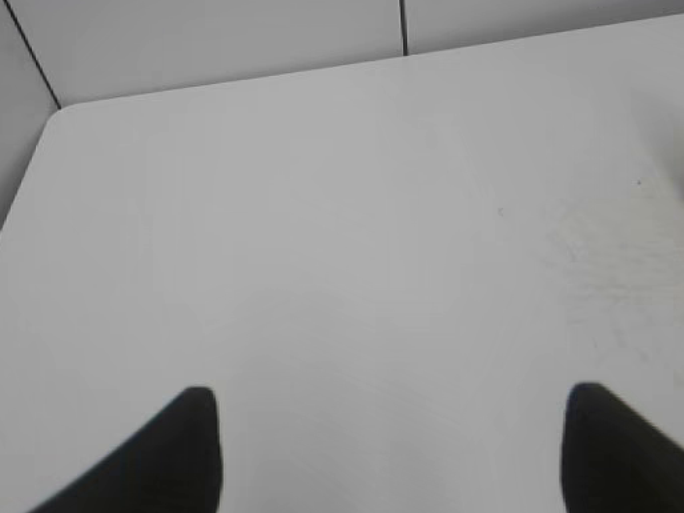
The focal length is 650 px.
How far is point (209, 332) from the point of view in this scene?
0.49 meters

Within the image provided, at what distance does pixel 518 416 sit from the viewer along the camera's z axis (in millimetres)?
406

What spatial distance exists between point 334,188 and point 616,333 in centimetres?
26.8

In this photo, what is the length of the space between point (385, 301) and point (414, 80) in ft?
1.03

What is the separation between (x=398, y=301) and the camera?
484 mm

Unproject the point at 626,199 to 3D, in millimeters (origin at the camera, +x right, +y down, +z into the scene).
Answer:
(234, -47, 530)

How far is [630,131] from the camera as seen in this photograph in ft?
1.95

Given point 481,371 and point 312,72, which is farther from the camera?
point 312,72

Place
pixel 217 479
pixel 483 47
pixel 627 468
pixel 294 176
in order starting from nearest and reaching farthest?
pixel 627 468 < pixel 217 479 < pixel 294 176 < pixel 483 47

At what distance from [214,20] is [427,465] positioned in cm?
52.9

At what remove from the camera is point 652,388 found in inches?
16.03

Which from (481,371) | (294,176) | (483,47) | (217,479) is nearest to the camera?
(217,479)

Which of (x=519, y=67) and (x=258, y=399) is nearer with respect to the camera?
(x=258, y=399)

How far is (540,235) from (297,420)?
0.786 ft

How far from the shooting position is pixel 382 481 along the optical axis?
388 mm

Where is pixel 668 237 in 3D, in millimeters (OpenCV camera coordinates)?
(251, -14, 494)

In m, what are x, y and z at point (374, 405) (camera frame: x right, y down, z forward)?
(0.021, 0.096, 0.424)

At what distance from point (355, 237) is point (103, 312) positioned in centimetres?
20.3

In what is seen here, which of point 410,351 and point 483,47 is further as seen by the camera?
point 483,47

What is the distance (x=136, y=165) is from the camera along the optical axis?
64.7 cm

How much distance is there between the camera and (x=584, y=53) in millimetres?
698

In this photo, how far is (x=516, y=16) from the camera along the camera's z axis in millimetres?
753

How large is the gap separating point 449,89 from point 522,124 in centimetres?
9.7
